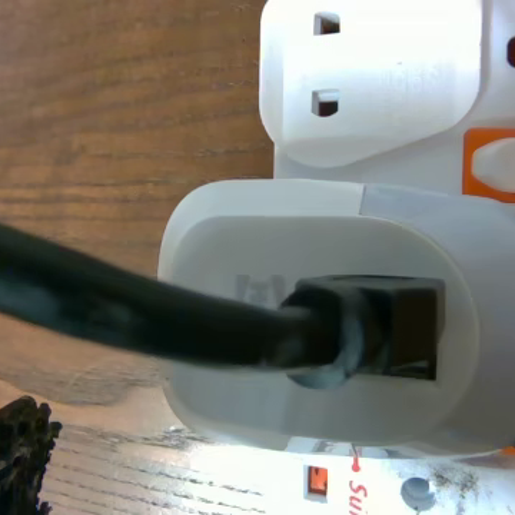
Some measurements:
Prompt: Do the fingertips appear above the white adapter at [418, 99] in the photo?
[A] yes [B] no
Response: [B]

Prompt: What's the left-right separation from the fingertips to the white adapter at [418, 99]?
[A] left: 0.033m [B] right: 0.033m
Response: [B]

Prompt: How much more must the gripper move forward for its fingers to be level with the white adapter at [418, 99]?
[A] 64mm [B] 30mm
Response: [B]

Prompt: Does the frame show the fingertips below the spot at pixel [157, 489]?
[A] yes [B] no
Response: [B]

